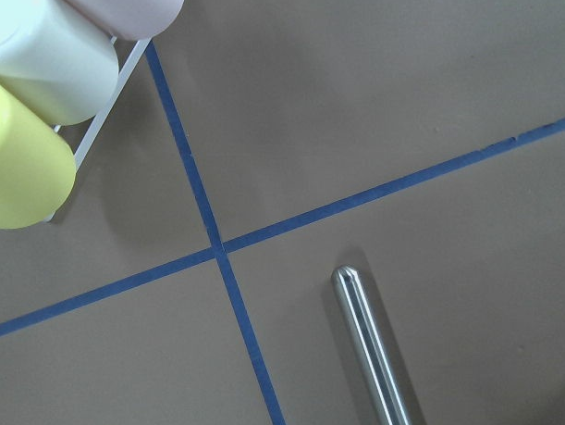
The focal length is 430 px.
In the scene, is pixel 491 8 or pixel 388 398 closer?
pixel 388 398

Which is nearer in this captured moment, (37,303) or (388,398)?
(388,398)

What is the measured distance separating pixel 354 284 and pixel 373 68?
0.600 feet

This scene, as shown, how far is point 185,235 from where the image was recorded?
1.184ft

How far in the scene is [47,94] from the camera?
0.259 metres

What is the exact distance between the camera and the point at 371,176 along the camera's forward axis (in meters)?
0.362

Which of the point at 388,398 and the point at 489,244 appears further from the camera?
the point at 489,244

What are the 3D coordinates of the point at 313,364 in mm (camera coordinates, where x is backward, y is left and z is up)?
(-352, -26, -124)

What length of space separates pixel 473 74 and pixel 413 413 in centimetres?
28.6

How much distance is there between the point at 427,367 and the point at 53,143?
1.061 ft

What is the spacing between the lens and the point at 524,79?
36.6 cm

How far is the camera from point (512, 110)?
364 mm

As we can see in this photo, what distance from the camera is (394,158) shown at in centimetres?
36.3

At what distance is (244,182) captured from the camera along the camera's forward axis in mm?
364

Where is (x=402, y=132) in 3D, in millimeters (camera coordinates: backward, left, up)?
(-365, -102, 67)

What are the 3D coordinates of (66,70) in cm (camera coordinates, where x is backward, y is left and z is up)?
(-25.8, 13.0, 8.5)

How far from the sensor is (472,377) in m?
0.349

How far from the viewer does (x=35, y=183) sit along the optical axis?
0.872 feet

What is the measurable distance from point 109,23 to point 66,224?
0.174 meters

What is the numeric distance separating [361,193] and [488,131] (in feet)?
0.394

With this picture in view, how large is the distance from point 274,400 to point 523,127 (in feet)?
1.010
